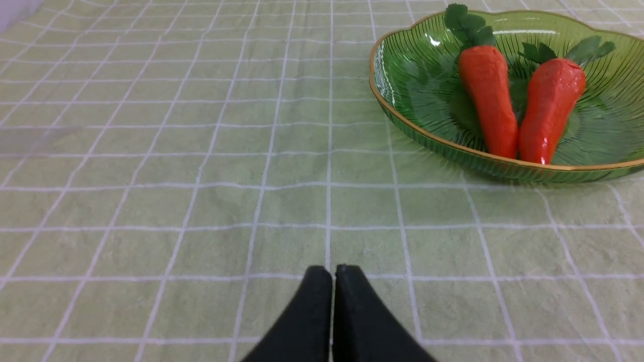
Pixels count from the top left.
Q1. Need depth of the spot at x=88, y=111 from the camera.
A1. The spot at x=88, y=111 sits about 405 millimetres away.

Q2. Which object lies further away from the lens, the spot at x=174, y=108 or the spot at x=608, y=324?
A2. The spot at x=174, y=108, I'd say.

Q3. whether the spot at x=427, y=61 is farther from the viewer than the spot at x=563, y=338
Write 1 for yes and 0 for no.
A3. 1

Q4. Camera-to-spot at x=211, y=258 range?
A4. 277 millimetres or so.

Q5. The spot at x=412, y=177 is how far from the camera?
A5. Close to 328 millimetres.

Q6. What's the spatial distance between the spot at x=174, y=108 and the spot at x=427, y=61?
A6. Close to 236 millimetres.

